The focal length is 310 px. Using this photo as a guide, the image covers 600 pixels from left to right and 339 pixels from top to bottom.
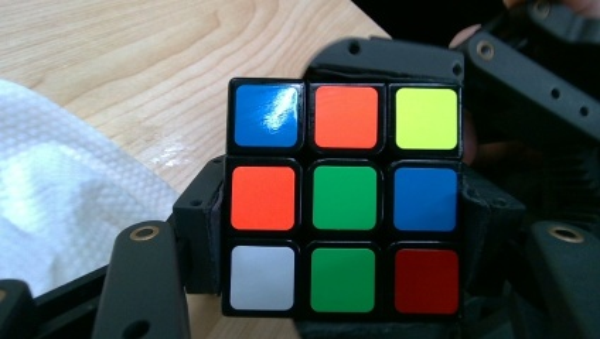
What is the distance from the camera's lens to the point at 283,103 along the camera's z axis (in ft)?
0.250

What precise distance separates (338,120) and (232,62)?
0.559 feet

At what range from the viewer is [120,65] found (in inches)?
6.94

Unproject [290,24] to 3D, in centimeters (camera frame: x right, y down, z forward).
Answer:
(-0.8, -13.5, 28.5)

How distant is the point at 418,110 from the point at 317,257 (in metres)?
0.044

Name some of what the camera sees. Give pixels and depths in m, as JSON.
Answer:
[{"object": "wipe", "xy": [62, 191], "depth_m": 0.132}, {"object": "cube", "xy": [343, 195], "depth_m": 0.075}]

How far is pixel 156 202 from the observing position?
0.488 feet

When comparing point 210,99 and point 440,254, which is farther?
point 210,99

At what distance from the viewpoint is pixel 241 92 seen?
0.076 m

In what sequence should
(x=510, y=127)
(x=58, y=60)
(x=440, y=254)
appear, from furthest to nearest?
(x=58, y=60) > (x=510, y=127) > (x=440, y=254)

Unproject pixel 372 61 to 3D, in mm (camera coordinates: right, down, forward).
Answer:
(18, -27, 77)

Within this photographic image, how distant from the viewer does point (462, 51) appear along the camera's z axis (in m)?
0.082

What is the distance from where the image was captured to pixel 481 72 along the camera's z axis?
0.265ft

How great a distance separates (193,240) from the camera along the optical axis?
0.071 m

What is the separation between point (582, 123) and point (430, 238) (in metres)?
0.054

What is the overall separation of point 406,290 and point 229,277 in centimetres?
4.3

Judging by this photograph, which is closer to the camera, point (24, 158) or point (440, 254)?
point (440, 254)

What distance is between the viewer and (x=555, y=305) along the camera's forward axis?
1.90 inches
